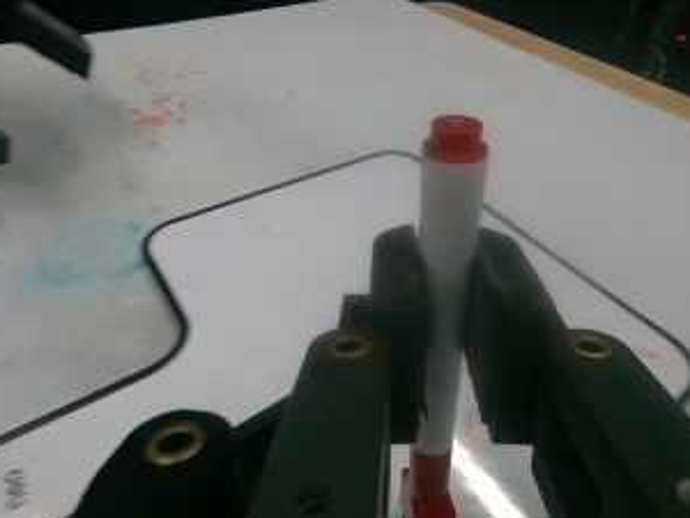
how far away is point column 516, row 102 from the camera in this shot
Approximately 0.368 meters
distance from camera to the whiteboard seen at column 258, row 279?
Approximately 0.222 meters
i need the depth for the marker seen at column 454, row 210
Approximately 0.084 meters
